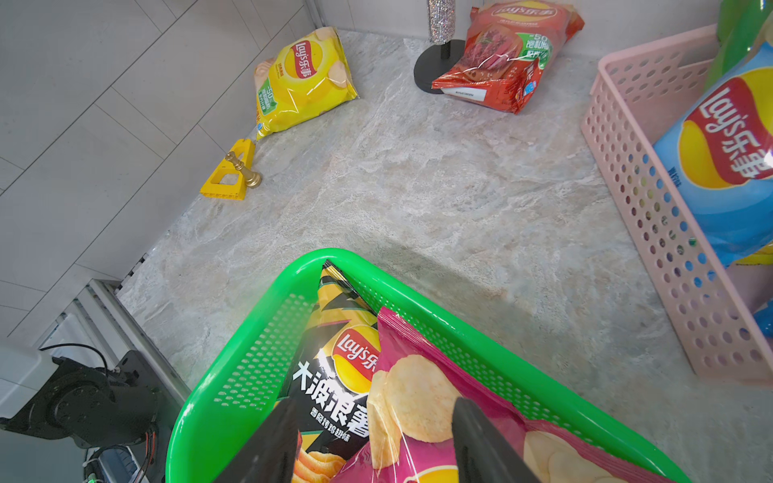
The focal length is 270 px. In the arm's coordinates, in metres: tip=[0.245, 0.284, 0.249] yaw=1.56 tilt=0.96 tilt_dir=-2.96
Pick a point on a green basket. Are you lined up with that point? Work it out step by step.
Green basket: pixel (229, 405)
Spot straight below the gripper: (417, 408)
Error right in the image ≈ -0.213 m
Error up in the image ≈ 0.000 m
Image right, in the arm's axes = (cos(yaw), sin(yaw)) = (cos(1.56), sin(1.56)) = (0.011, 1.000)
Image up, in the arm's axes = (-sin(yaw), cos(yaw)) = (-1.000, 0.011)
Move = error right × image right + error up × image up = -0.213 × (0.011, 1.000) + 0.000 × (-1.000, 0.011) = (-0.002, -0.213) m
Goal = tip + move = (0.245, 0.284) + (-0.002, -0.213) = (0.243, 0.071) m
Distance to move = √((-0.002)² + (-0.213)²) = 0.213 m
Lined up (within 0.02 m)? 0.213 ≥ 0.02, so no
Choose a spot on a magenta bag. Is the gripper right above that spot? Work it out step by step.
Magenta bag: pixel (425, 461)
Spot straight below the gripper: (417, 408)
Error right in the image ≈ 0.003 m
Error up in the image ≈ -0.028 m
Image right, in the arm's axes = (cos(yaw), sin(yaw)) = (cos(1.56), sin(1.56)) = (0.011, 1.000)
Image up, in the arm's axes = (-sin(yaw), cos(yaw)) = (-1.000, 0.011)
Move = error right × image right + error up × image up = 0.003 × (0.011, 1.000) + (-0.028) × (-1.000, 0.011) = (0.028, 0.003) m
Goal = tip + move = (0.245, 0.284) + (0.028, 0.003) = (0.273, 0.287) m
Distance to move = √(0.028² + 0.003²) = 0.028 m
Lined up (within 0.02 m)? 0.028 ≥ 0.02, so no
